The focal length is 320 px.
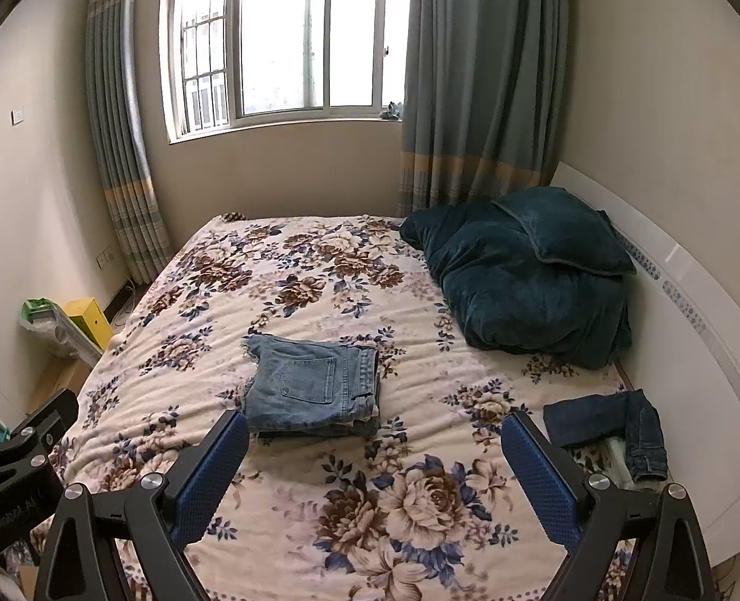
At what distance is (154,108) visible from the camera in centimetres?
134.8

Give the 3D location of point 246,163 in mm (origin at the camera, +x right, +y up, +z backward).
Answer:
(-715, 806, -1629)

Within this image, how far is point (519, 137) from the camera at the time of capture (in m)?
1.409

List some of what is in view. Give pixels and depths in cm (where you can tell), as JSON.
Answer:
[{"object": "dark blue garment", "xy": [614, 428], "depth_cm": 58.6}, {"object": "white headboard", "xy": [697, 345]}]

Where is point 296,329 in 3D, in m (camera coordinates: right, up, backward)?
(-0.230, -0.090, -0.967)

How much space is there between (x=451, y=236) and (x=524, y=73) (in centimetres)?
103.9

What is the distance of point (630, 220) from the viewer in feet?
2.954

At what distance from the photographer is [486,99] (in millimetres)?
1330

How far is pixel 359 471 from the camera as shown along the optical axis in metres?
0.624

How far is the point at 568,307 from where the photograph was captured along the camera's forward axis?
806mm

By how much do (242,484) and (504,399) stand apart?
2.287ft

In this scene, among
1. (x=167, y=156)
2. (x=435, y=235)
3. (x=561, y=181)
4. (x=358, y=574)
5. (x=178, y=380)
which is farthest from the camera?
(x=167, y=156)

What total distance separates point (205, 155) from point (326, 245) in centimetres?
103.8

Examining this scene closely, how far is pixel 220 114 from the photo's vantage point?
1611 mm

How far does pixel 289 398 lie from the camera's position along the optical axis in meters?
0.648

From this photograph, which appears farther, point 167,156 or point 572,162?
point 167,156

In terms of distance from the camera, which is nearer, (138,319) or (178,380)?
(178,380)

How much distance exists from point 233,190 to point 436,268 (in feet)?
4.377
